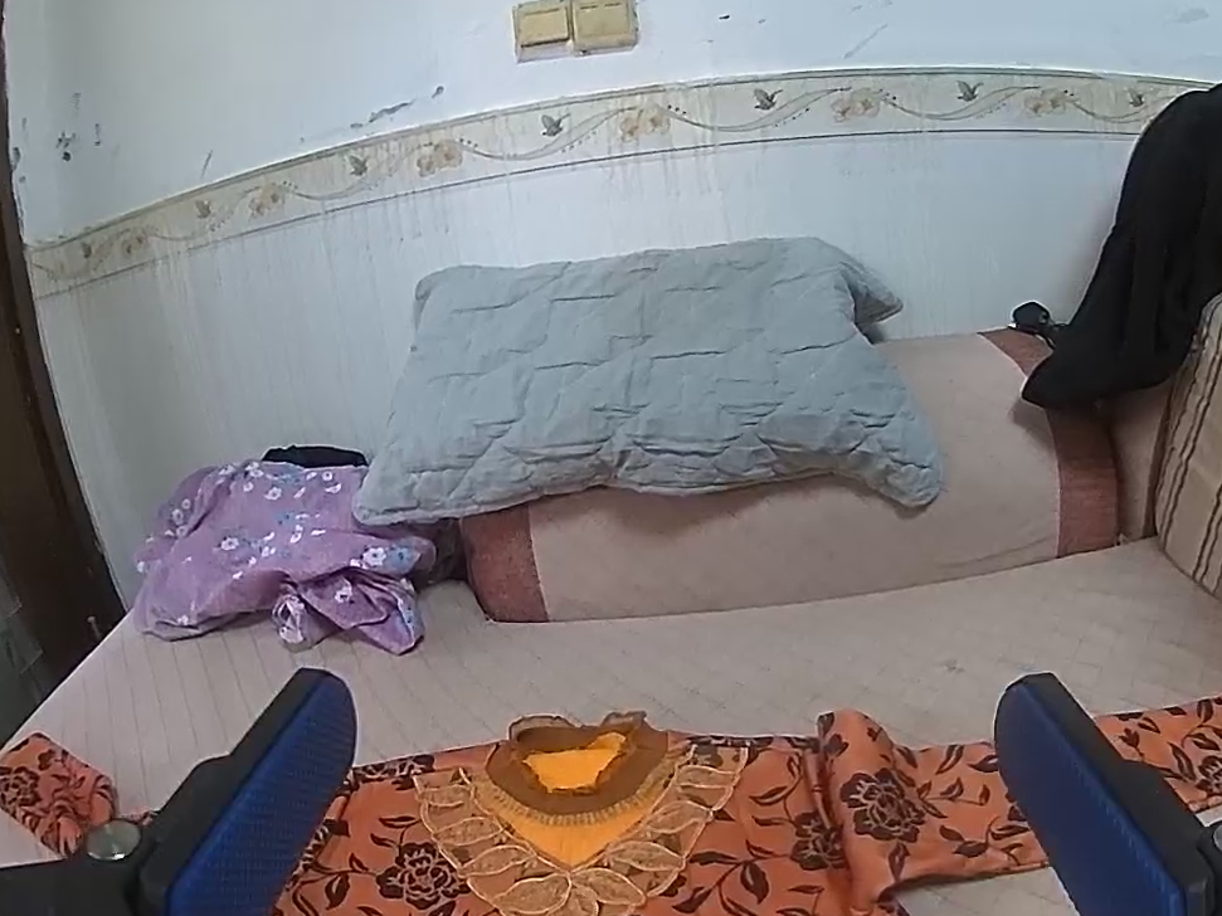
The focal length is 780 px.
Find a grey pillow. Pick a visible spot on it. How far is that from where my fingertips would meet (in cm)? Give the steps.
Where the fingertips would meet: pixel (675, 657), depth ≈ 12.9 cm
Grey pillow: pixel (672, 373), depth ≈ 82.8 cm
Forward = object depth − fingertip depth = 82.8 − 12.9 = 69.9 cm
Right of the fingertips ≈ 0.3 cm
Down from the fingertips ≈ -11.3 cm
Distance = √(forward² + right² + down²) = √(69.9² + 0.3² + (-11.3)²) = 70.8 cm
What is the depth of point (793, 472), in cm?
82.3
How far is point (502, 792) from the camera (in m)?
0.581
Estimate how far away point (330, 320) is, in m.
1.120
